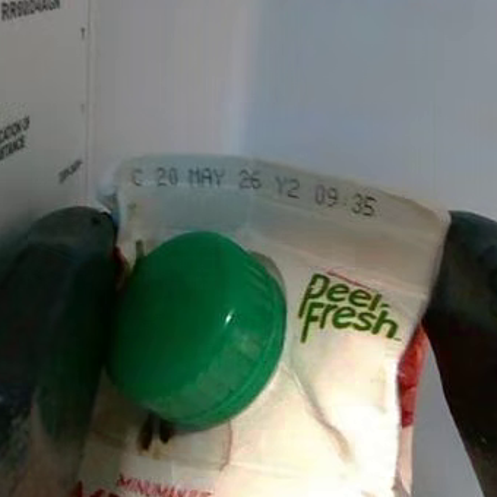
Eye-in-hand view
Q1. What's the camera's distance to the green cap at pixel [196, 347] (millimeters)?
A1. 76 mm from the camera.

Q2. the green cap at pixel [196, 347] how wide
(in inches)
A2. I'd estimate 0.9 in.

